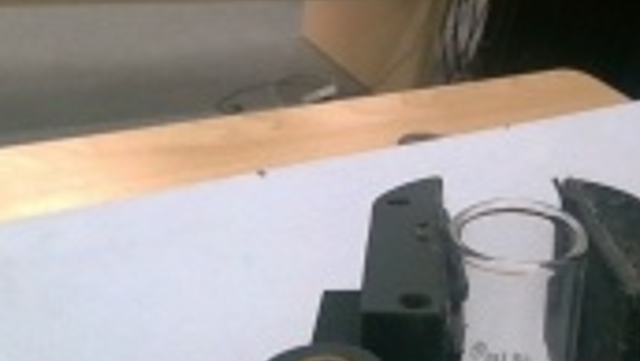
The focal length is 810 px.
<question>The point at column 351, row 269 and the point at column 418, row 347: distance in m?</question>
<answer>0.33 m</answer>
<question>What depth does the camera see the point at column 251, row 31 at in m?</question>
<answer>2.45 m</answer>
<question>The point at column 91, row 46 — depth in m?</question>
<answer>2.19 m</answer>
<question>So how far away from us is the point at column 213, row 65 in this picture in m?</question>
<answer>2.22 m</answer>
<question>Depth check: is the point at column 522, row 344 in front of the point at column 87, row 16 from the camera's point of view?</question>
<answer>yep</answer>
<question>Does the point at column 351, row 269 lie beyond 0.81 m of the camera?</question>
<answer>nope</answer>
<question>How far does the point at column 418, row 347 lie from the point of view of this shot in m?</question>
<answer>0.08 m</answer>
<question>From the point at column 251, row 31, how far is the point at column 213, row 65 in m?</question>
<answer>0.28 m</answer>
